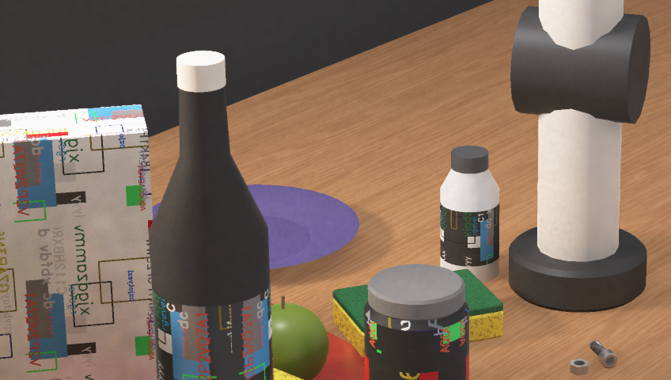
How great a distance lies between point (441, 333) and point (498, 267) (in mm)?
304

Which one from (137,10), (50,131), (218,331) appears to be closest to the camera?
(218,331)

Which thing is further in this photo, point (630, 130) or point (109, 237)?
point (630, 130)

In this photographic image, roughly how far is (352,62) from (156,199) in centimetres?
42.1

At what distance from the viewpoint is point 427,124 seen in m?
2.135

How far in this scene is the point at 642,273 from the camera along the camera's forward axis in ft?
5.713

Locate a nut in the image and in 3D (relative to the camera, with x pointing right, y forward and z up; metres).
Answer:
(579, 366), at (0.179, 1.619, -0.130)

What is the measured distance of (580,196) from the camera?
1.709 m

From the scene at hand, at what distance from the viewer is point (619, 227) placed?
1.883 meters

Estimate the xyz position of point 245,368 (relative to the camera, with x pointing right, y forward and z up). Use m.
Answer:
(-0.057, 1.407, -0.114)

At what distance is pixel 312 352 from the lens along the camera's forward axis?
5.194ft

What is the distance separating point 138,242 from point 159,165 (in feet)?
1.745

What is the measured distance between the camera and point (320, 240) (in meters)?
1.847

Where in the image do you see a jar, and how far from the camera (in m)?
[416, 324], 1.493 m

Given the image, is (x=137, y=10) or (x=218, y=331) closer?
(x=218, y=331)

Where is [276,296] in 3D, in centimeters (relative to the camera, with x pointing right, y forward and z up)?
(-4.7, 176.5, -8.5)

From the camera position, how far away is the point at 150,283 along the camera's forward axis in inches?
60.32

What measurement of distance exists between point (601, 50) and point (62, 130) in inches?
16.61

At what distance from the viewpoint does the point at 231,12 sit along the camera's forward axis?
2.385 metres
